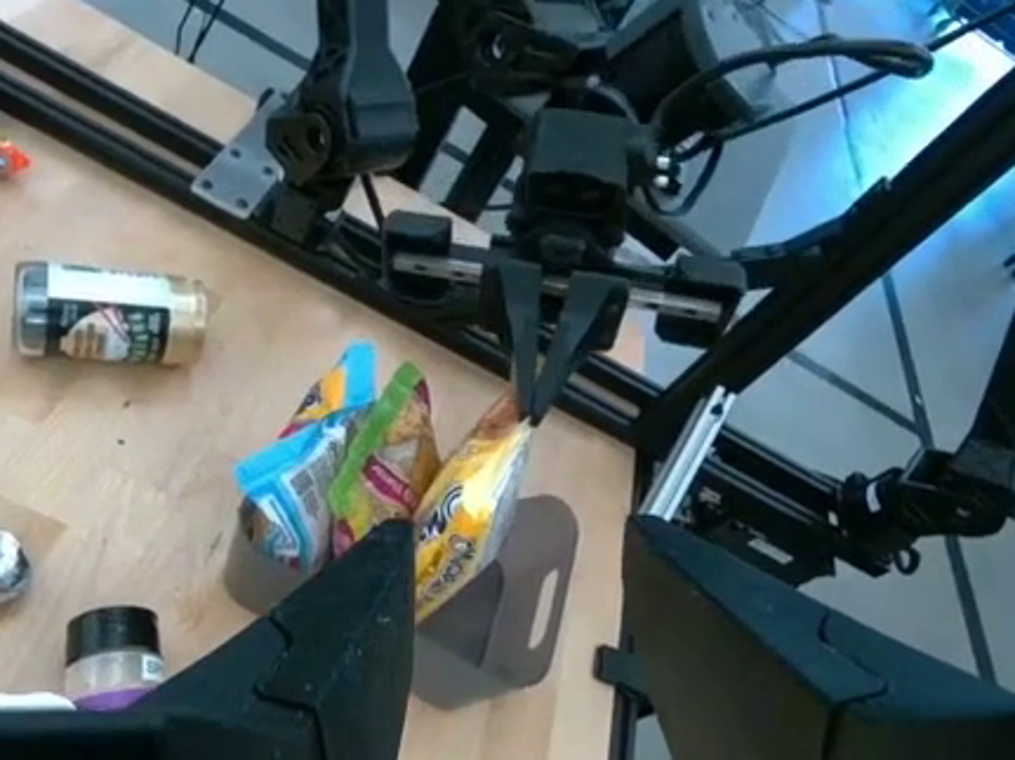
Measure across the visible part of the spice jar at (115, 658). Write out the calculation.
Actual size ≈ 4.4 cm
Edges: (67, 658), (161, 658)
Size in pixels = 161 - 67 = 94 px
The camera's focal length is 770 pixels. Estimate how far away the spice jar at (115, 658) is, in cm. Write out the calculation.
Depth = focal length * actual size / size in pixels = 770 * 4.4 / 94 = 36.0 cm
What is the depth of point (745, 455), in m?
0.726
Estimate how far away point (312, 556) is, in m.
0.402
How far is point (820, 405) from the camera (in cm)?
254.1
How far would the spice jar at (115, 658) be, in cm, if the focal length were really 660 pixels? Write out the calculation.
Depth = focal length * actual size / size in pixels = 660 * 4.4 / 94 = 30.9 cm
